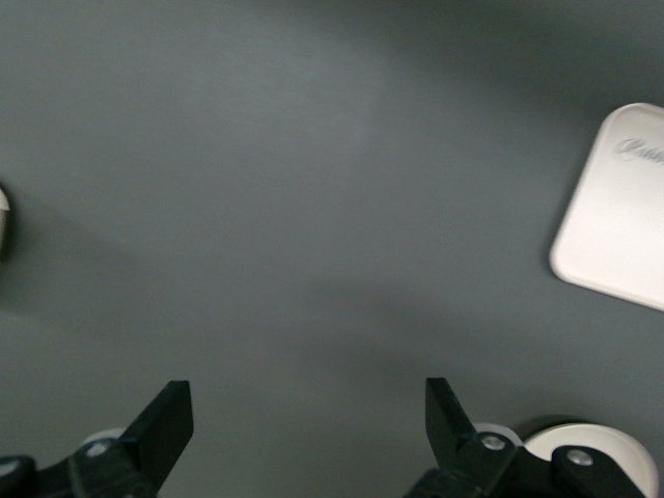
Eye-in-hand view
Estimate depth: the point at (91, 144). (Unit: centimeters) Roughly 50.3 cm
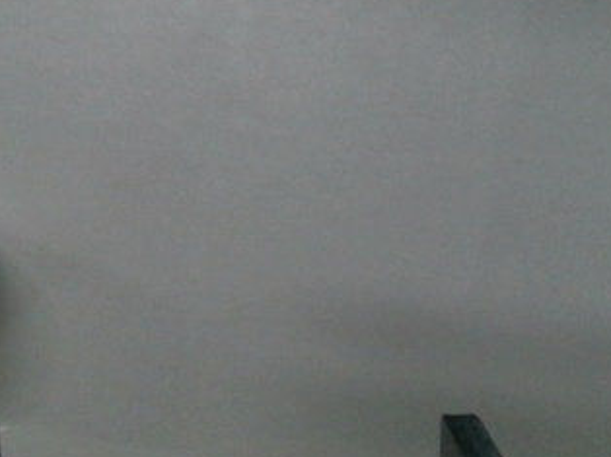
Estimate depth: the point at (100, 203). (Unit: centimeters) Roughly 62.4 cm
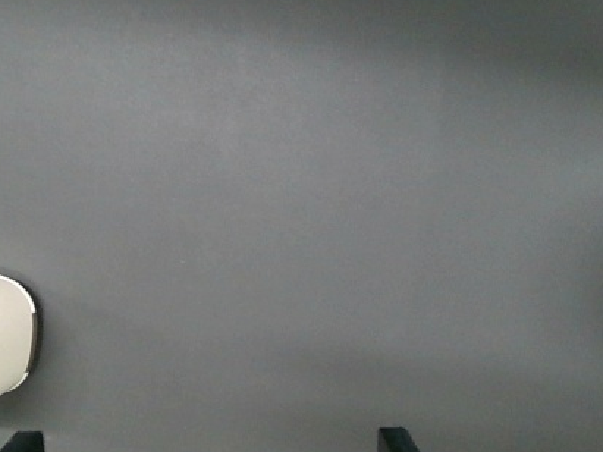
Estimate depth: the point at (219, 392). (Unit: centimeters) Roughly 62.4 cm
